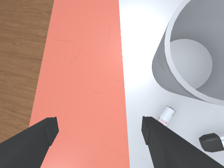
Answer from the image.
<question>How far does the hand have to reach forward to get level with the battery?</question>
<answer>34 millimeters</answer>
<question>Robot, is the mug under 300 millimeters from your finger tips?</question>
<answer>yes</answer>
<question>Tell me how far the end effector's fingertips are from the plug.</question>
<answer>130 millimeters</answer>
